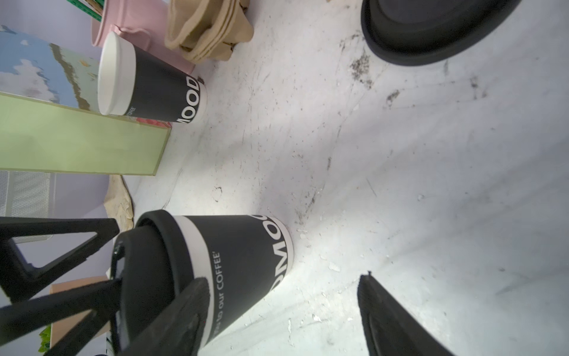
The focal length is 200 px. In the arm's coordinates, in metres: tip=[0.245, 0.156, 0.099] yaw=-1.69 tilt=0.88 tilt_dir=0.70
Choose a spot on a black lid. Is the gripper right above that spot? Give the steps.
Black lid: at (415, 32)
Going straight down, the gripper lands at: (349, 247)
Gap right in the image ≈ 0.053 m
Gap up in the image ≈ 0.130 m
Image right, in the arm's axes = (cos(yaw), sin(yaw)) = (cos(-1.69), sin(-1.69)) = (-0.119, -0.993)
Image up, in the arm's axes = (-sin(yaw), cos(yaw)) = (0.993, -0.119)
Move = gap right × image right + gap up × image up = 0.053 × (-0.119, -0.993) + 0.130 × (0.993, -0.119) = (0.123, -0.068) m
Goal = tip + move = (0.245, 0.156) + (0.123, -0.068) = (0.368, 0.088) m
Length of the move = √(0.123² + (-0.068)²) = 0.141 m
Lined up (within 0.02 m)? 0.141 ≥ 0.02, so no
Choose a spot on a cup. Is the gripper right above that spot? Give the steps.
Cup: at (143, 88)
Going straight down, the gripper lands at: (349, 247)
Gap right in the image ≈ -0.196 m
Gap up in the image ≈ 0.152 m
Image right, in the arm's axes = (cos(yaw), sin(yaw)) = (cos(-1.69), sin(-1.69)) = (-0.119, -0.993)
Image up, in the arm's axes = (-sin(yaw), cos(yaw)) = (0.993, -0.119)
Move = gap right × image right + gap up × image up = -0.196 × (-0.119, -0.993) + 0.152 × (0.993, -0.119) = (0.174, 0.177) m
Goal = tip + move = (0.245, 0.156) + (0.174, 0.177) = (0.419, 0.333) m
Length of the move = √(0.174² + 0.177²) = 0.248 m
Lined up (within 0.02 m)? 0.248 ≥ 0.02, so no
